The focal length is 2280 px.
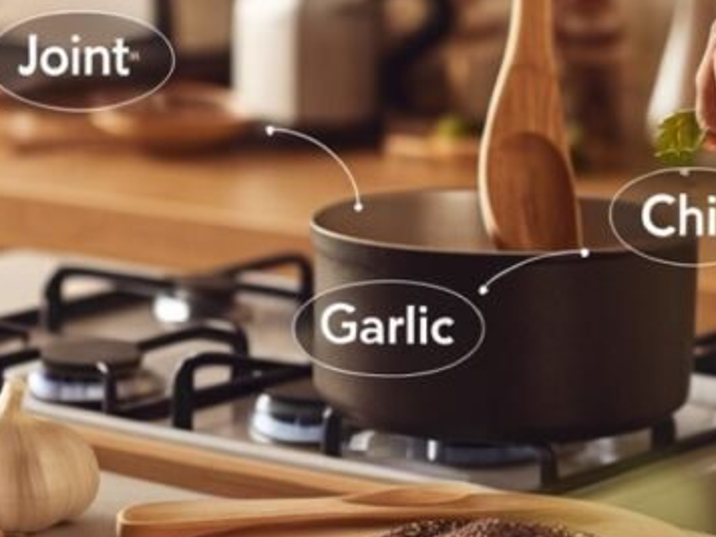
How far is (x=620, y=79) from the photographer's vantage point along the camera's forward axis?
259 centimetres

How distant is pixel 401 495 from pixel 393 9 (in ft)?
5.67

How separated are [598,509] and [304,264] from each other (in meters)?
0.59

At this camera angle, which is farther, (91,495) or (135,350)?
(135,350)

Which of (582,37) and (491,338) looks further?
(582,37)

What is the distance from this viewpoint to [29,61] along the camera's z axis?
5.39 ft

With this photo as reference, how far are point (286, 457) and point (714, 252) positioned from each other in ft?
3.18

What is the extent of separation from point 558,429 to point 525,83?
0.65 ft

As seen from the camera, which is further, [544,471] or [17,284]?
[17,284]

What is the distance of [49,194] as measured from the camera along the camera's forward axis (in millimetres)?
2399

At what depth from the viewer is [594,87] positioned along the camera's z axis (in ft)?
8.46

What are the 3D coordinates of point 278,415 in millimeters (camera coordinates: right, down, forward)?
(-46, 86, 1338)

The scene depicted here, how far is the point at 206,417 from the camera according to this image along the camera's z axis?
140 centimetres

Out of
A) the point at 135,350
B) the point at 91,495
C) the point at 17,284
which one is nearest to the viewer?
the point at 91,495

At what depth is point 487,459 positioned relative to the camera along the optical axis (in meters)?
1.29

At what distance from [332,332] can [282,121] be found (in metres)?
1.44

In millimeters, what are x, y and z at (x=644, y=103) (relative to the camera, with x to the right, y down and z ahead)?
(342, -197, 2711)

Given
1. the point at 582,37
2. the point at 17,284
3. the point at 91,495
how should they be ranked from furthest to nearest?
the point at 582,37 → the point at 17,284 → the point at 91,495

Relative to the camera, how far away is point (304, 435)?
4.34 feet

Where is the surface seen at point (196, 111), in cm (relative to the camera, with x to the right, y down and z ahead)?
(-18, -18, 259)

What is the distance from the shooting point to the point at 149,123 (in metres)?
2.54

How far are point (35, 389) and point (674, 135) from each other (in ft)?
1.63

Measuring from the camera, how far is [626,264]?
119 centimetres
